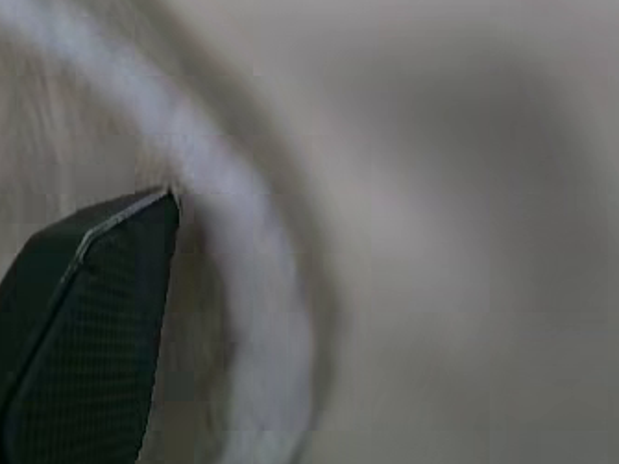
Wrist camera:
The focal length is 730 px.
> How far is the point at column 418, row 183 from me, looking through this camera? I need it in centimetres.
10.5 centimetres
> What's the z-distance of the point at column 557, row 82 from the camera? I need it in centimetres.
11.2 centimetres
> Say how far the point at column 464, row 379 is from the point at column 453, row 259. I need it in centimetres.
1.8 centimetres
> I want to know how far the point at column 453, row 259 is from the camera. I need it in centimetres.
10.5 centimetres
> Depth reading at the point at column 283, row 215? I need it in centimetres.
10.4 centimetres
